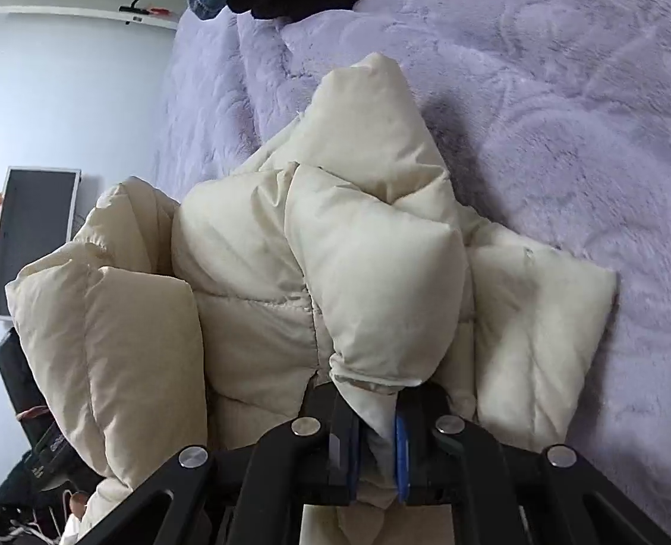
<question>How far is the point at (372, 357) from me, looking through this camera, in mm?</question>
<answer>Somewhere near 88 millimetres.</answer>
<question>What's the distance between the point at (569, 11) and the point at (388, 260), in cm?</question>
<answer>Straight line: 12.9 centimetres.</answer>
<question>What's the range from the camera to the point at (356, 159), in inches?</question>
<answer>I'd say 4.5 inches.</answer>
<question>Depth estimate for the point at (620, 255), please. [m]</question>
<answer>It's roughly 0.089 metres from the lens.</answer>
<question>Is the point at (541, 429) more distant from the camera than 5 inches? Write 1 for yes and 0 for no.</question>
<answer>0</answer>
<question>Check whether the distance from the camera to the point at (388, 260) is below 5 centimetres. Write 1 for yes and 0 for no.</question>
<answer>0</answer>
